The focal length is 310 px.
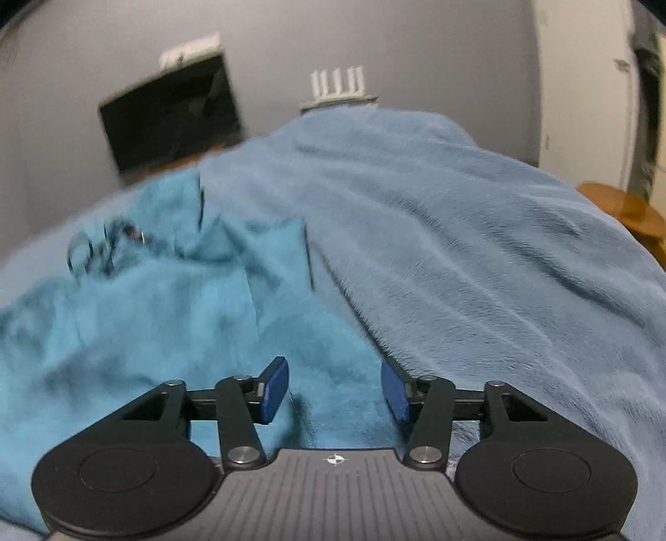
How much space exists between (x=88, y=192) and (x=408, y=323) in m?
2.215

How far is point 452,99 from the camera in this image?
5.670 feet

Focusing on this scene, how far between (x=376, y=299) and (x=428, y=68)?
200.7 centimetres

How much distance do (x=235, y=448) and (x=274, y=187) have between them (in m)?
0.505

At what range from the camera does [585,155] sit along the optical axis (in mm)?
1535

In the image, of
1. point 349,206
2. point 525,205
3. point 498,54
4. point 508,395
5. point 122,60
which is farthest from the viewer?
point 498,54

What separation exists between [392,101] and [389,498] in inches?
80.79

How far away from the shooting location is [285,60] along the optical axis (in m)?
1.429

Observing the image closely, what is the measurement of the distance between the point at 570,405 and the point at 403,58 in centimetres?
205.3

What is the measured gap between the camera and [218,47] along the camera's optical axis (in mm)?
1292

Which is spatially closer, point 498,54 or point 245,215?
point 245,215

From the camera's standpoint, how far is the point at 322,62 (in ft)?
4.847

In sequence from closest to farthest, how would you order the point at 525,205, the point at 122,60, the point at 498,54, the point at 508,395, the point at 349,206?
1. the point at 508,395
2. the point at 525,205
3. the point at 349,206
4. the point at 122,60
5. the point at 498,54

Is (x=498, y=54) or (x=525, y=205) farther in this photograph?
(x=498, y=54)

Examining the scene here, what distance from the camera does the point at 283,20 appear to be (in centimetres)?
128.0

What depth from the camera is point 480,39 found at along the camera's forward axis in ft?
4.875

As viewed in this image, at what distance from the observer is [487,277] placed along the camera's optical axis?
24.4 centimetres

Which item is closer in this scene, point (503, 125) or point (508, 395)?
point (508, 395)

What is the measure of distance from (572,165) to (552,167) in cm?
23.8

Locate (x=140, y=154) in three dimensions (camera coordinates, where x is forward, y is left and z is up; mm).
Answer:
(1370, 1075, 739)

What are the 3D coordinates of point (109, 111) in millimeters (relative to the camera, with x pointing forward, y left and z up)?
(1156, 1213, 951)

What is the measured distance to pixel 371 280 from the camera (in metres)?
0.277

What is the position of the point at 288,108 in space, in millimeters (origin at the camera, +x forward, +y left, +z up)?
(1599, 283, 1040)
